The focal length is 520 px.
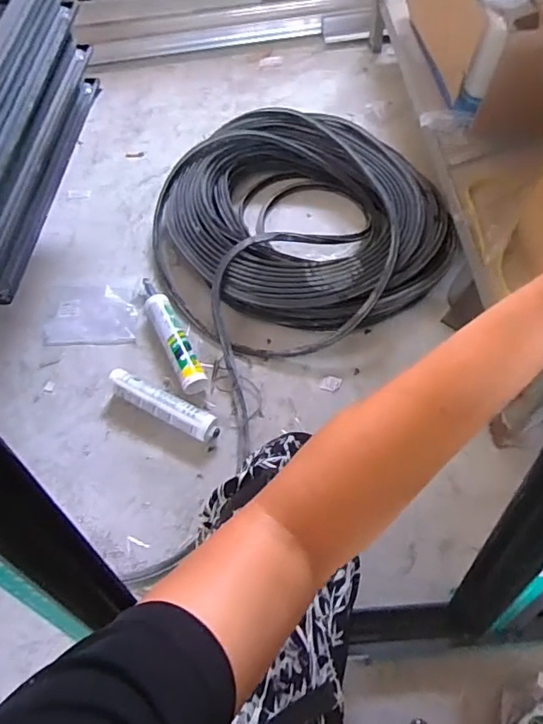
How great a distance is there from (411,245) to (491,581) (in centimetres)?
64.8

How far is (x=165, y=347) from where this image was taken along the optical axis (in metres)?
1.022

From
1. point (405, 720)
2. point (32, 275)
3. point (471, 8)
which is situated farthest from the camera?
point (32, 275)

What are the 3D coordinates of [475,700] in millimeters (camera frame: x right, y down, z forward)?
(296, 492, 758)

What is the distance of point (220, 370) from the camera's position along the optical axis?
102.3 centimetres

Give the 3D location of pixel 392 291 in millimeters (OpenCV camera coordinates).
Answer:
(235, -137, 1019)

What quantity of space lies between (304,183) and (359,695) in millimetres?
1031

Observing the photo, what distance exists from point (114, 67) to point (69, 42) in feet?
2.018

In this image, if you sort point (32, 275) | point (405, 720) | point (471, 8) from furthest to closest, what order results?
point (32, 275), point (471, 8), point (405, 720)

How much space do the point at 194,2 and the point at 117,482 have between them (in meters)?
1.641

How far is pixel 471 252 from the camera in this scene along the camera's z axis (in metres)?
0.960

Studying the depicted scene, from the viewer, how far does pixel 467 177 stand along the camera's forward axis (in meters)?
1.023

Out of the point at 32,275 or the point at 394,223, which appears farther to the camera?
the point at 32,275

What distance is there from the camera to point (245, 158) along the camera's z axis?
1195 millimetres

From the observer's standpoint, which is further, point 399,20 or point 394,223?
point 399,20

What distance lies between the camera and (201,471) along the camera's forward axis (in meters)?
0.944

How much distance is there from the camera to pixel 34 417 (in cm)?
102.0

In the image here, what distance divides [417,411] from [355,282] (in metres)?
0.697

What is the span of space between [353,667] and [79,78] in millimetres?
1135

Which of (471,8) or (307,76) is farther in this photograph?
(307,76)

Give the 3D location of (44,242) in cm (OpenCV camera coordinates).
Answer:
(-53.1, -28.0, 121.9)

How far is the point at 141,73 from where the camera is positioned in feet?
4.972

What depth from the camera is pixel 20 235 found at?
2.837 ft
